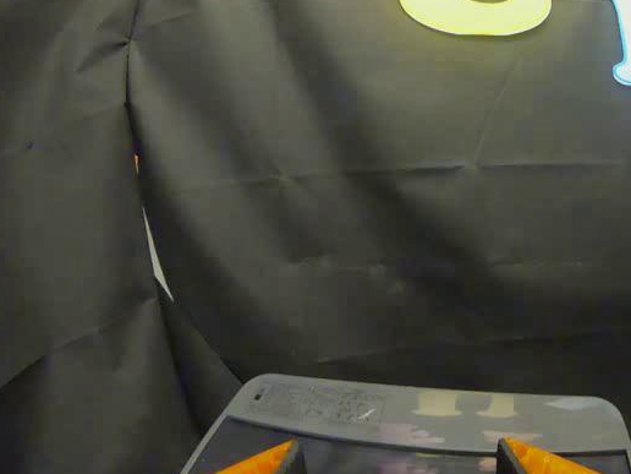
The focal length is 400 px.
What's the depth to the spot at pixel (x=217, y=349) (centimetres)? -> ~76.6 centimetres
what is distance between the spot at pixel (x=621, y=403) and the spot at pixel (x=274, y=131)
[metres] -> ~0.998 metres
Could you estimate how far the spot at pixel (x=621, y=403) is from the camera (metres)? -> ~0.646 metres
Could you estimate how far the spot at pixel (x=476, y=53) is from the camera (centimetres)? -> ~58.4 centimetres
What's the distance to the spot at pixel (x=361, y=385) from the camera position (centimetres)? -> ~35.7 centimetres
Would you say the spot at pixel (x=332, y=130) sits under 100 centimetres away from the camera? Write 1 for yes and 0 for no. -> 1
